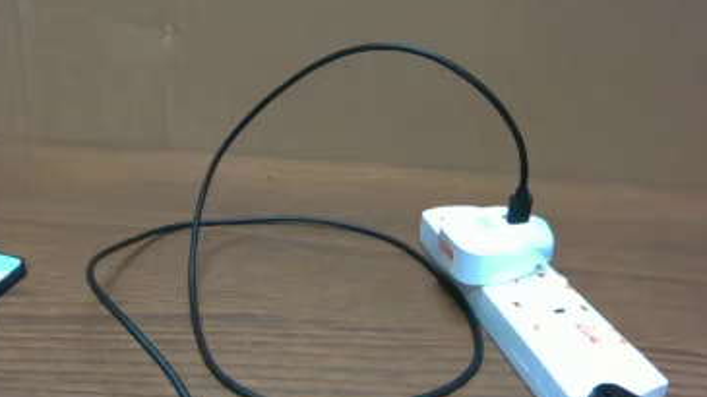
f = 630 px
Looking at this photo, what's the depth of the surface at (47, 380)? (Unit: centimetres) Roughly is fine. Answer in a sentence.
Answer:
The surface at (47, 380) sits about 34 centimeters away.
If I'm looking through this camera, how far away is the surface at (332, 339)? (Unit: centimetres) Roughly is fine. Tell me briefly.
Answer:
Maybe 39 centimeters.
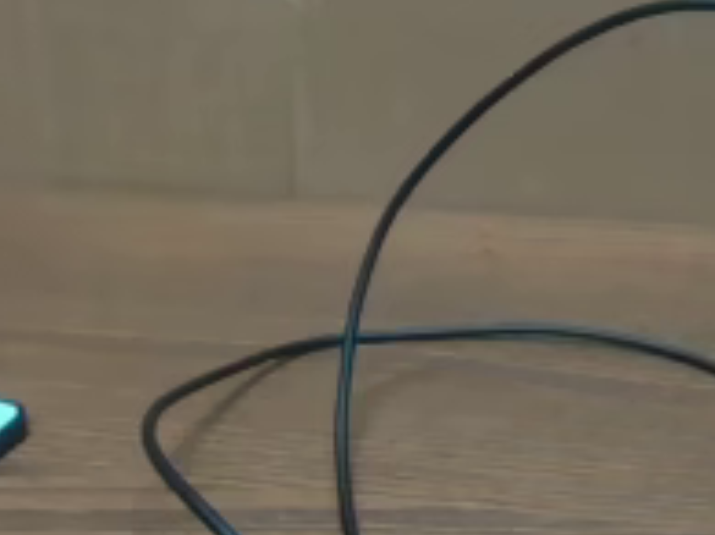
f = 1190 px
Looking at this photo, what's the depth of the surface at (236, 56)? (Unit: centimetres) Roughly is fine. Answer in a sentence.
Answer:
The surface at (236, 56) sits about 63 centimeters away.
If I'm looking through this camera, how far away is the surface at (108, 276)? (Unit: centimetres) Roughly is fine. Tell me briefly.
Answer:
Maybe 58 centimeters.
